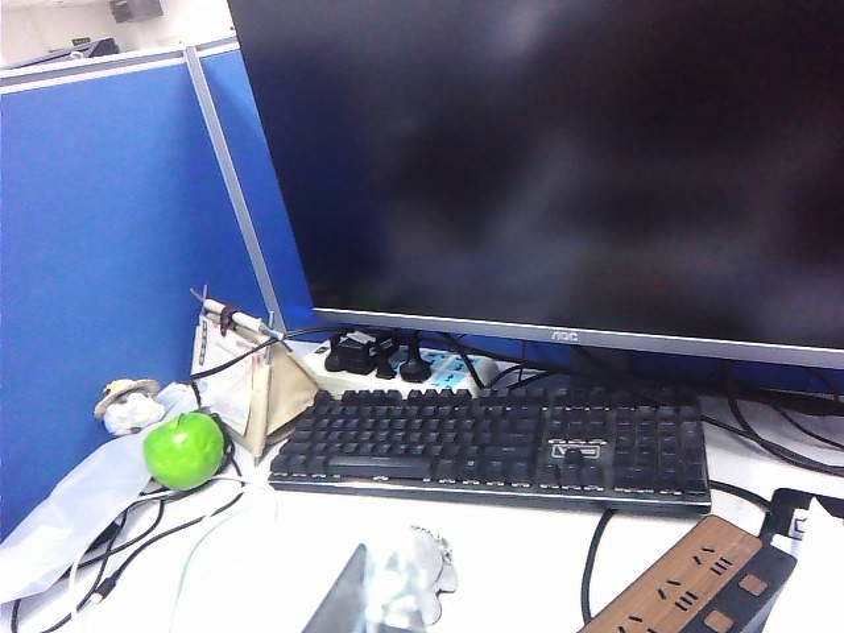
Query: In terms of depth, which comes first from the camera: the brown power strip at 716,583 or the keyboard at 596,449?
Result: The brown power strip
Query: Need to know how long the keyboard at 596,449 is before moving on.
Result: ~42.2cm
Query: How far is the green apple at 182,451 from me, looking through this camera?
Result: ~63.6cm
